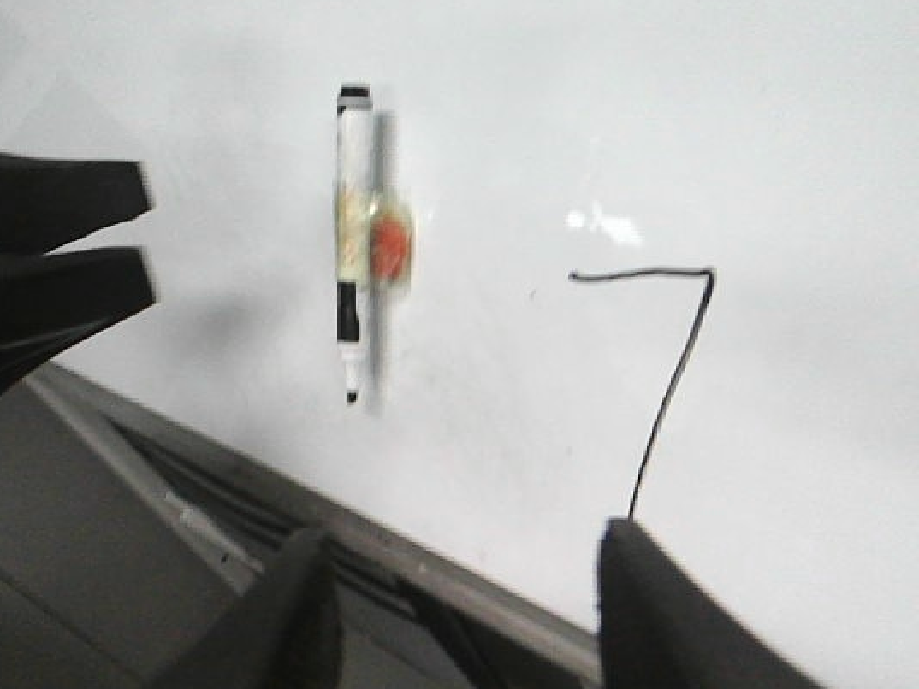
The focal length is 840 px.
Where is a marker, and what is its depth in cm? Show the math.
Location: (353, 108)
Endpoints: (351, 402), (356, 84)
Size in pixels = √((356 − 351)² + (402 − 84)²) = 318 px
Physical size ≈ 14.3 cm
Distance = focal length × physical size / size in pixels = 840 × 14.3 / 318 = 37.8 cm
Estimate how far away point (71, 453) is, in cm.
114.4
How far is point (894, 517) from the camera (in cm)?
26.0
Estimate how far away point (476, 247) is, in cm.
36.1
